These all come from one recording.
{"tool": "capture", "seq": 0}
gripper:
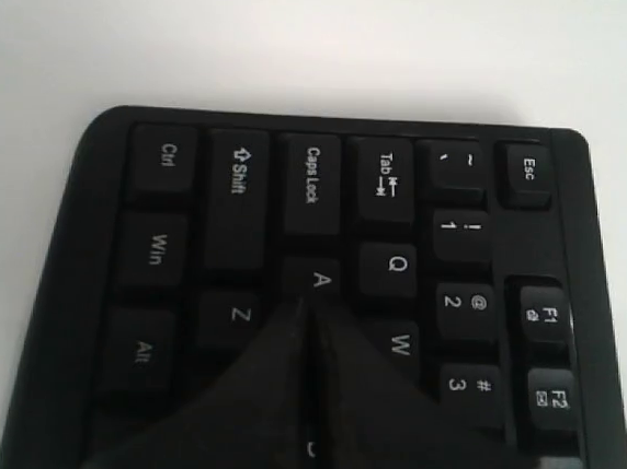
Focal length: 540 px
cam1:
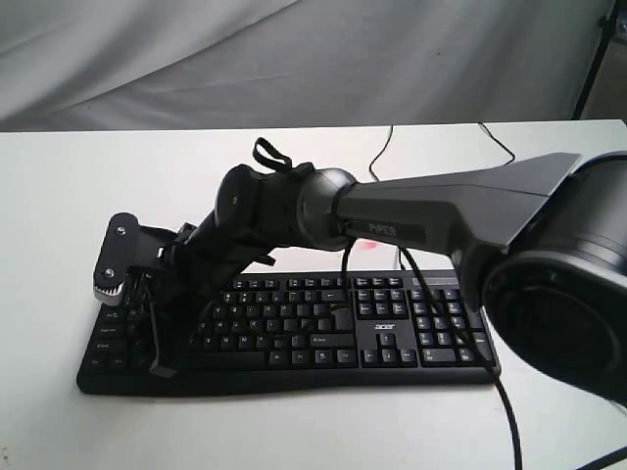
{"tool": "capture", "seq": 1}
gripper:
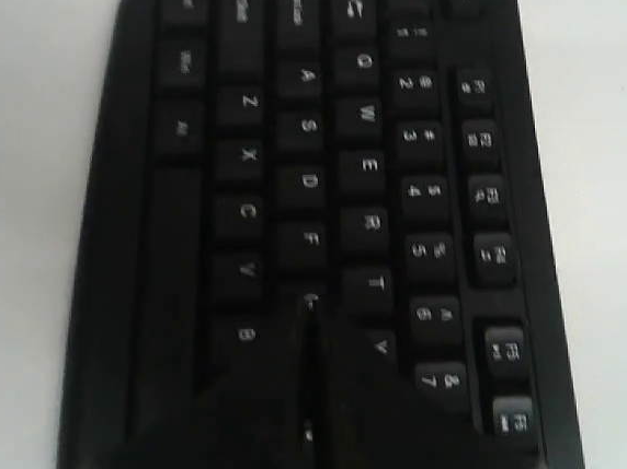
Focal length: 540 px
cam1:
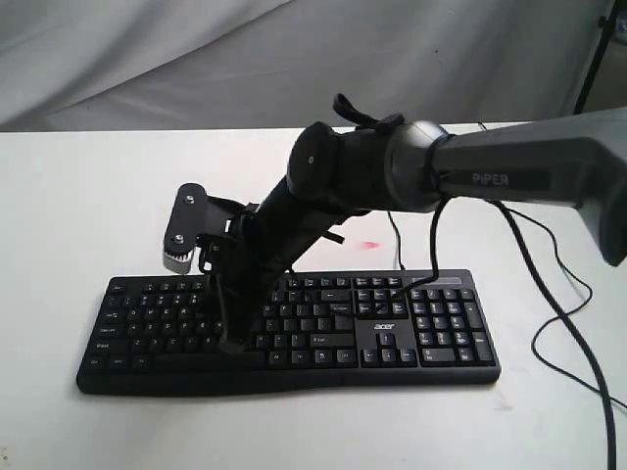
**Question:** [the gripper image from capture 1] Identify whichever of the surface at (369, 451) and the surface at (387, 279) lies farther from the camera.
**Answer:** The surface at (387, 279).

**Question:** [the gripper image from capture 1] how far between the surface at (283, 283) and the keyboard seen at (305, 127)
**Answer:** 5.0 cm.

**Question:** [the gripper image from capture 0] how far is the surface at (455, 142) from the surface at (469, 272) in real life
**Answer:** 3.5 cm.

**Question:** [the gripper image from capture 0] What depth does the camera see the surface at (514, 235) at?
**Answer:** 13.9 cm.

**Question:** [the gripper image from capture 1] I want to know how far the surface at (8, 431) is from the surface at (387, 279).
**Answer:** 12.1 cm.

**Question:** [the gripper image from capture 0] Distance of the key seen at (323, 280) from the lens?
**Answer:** 13.1 cm.

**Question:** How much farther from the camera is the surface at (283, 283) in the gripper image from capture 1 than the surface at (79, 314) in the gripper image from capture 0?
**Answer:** 3.1 cm.

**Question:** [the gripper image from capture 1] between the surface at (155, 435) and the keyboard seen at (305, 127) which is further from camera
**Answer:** The keyboard seen at (305, 127).

